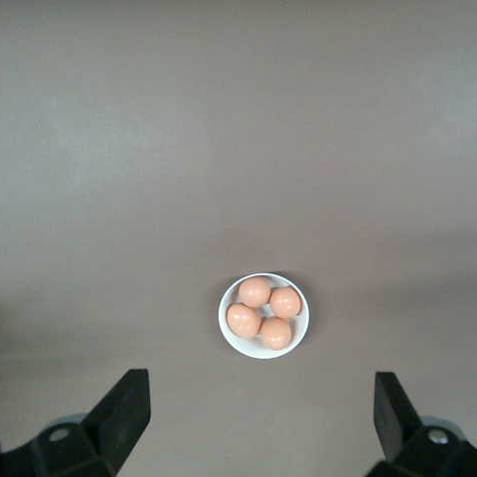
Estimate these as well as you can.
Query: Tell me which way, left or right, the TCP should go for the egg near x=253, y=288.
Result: Left!
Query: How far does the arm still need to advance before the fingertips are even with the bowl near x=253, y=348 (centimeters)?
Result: Roughly 34.7 cm ahead of the tips.
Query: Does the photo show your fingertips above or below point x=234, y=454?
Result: The fingertips appear above point x=234, y=454 in the photo.
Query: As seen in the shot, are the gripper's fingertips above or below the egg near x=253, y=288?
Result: In the shot, the gripper's fingertips are below the egg near x=253, y=288.
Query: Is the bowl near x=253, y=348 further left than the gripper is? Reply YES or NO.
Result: YES
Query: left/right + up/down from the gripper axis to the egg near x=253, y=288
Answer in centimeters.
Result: To line the gripper up with the egg near x=253, y=288 in its own frame, it should move 3.3 cm to the left and 4.1 cm down.
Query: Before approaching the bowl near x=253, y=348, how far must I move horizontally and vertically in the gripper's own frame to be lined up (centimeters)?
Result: It's 3.6 cm to the left and 12.9 cm down.
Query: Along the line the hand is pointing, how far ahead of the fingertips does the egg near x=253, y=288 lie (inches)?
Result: 12.9 in.
